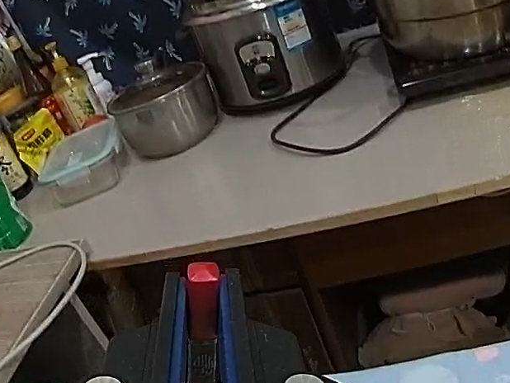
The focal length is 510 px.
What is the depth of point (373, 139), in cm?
65.4
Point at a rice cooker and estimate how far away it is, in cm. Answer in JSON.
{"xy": [257, 12], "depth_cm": 77.3}
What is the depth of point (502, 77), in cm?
64.3
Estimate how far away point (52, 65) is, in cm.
110.5
